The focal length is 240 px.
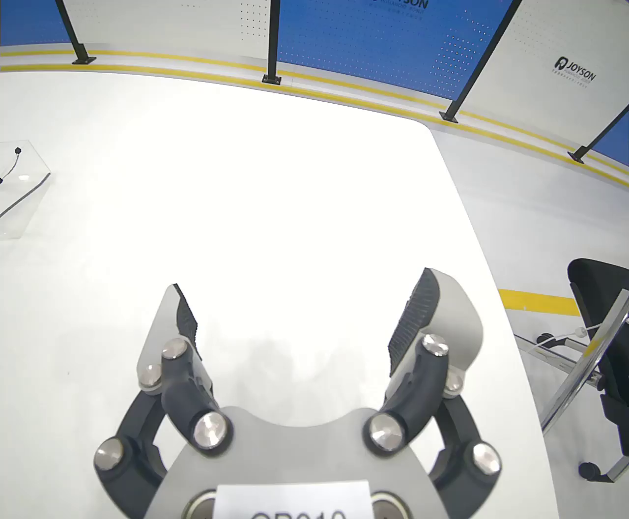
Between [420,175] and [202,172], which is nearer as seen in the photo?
[202,172]

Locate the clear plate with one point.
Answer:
(14, 224)

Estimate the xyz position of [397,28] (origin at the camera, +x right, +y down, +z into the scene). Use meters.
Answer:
(0.614, -1.519, 1.460)

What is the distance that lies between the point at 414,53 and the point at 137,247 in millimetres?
2185

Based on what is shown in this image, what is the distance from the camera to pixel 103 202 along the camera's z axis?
9.29 inches

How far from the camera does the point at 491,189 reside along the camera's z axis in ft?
4.663

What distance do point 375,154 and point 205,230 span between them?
0.257 meters

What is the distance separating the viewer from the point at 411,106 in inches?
71.86

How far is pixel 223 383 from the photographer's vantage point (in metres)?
0.167

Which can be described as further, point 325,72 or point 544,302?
point 325,72

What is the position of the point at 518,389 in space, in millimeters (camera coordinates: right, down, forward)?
(183, 114, 189)

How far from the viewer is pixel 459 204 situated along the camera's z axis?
1.006ft

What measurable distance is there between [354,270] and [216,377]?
0.476 ft

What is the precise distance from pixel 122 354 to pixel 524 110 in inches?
115.15

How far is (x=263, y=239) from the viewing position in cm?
23.6

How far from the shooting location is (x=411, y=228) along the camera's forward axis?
27.0cm

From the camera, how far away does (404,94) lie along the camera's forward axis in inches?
73.41

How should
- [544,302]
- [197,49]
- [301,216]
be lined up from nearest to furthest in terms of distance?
[301,216], [544,302], [197,49]
